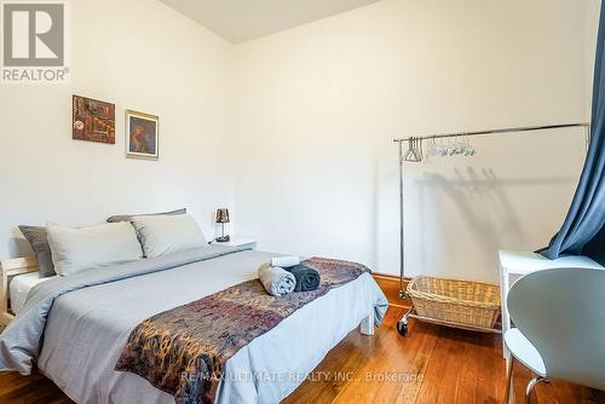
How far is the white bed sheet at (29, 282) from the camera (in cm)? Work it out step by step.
Opposite edges: (13, 314), (54, 276)
True size ≈ 35.4 cm
Size in pixels = √((54 − 13)² + (314 − 276)²) = 56 px
Focal length ≈ 310 px
Depth = focal length × true size / size in pixels = 310 × 35.4 / 56 = 196.0 cm
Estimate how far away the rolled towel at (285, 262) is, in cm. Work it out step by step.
Opposite edges: (270, 262), (301, 261)
True size ≈ 19.2 cm
Size in pixels = √((301 − 270)² + (262 − 261)²) = 31 px
Depth = focal length × true size / size in pixels = 310 × 19.2 / 31 = 192.0 cm
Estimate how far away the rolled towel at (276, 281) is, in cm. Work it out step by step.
Opposite edges: (258, 278), (295, 278)
True size ≈ 20.4 cm
Size in pixels = 295 − 258 = 37 px
Depth = focal length × true size / size in pixels = 310 × 20.4 / 37 = 170.9 cm
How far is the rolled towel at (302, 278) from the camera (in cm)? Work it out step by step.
Opposite edges: (284, 268), (319, 286)
True size ≈ 22.1 cm
Size in pixels = √((319 − 284)² + (286 − 268)²) = 39 px
Depth = focal length × true size / size in pixels = 310 × 22.1 / 39 = 175.7 cm
